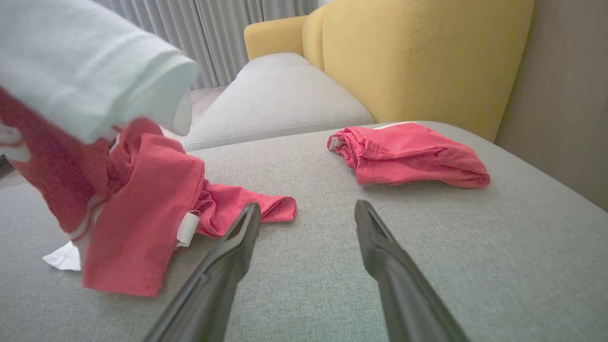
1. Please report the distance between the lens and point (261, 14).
3.085m
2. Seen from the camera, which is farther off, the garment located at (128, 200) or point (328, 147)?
point (328, 147)
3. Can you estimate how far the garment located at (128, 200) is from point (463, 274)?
0.292m
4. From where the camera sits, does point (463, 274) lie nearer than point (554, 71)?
yes
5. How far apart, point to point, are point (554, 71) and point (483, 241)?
0.551m
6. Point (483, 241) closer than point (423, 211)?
yes
